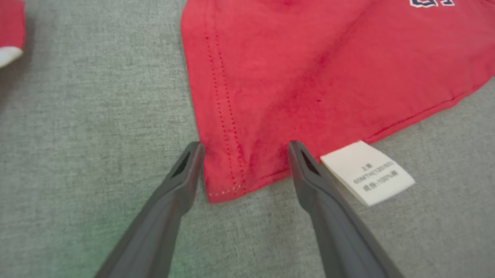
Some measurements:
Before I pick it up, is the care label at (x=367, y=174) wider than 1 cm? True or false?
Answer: true
